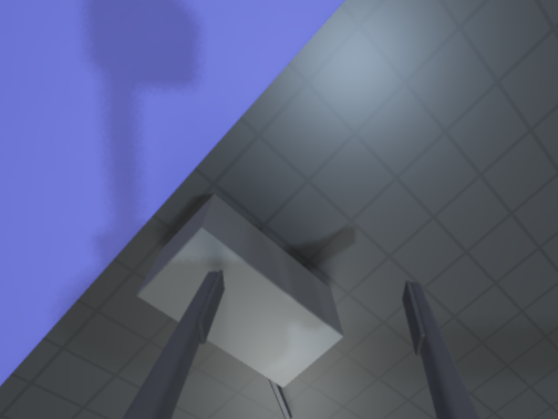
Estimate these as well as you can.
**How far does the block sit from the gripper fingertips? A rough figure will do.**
around 3 cm

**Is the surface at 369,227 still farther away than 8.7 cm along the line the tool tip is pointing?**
no

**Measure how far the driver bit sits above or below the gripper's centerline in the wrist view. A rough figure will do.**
13 cm down

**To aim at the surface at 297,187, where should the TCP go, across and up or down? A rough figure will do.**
1 cm to the left, then 2 cm up

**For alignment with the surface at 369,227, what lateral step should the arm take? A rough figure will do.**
3 cm to the right

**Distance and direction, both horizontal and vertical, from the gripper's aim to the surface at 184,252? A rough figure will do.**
6 cm to the left, then 1 cm up

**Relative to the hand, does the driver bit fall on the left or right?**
left

